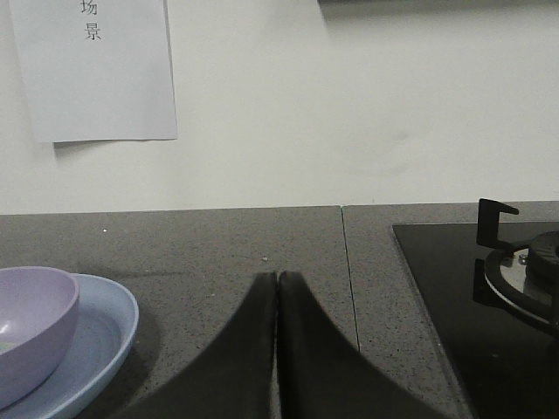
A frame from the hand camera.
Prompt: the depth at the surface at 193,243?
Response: 21.6 in

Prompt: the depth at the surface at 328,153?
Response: 25.1 in

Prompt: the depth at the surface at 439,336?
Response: 12.8 in

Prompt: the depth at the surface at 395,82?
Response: 23.7 in

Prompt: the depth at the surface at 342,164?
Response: 25.2 in

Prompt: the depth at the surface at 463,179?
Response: 24.9 in

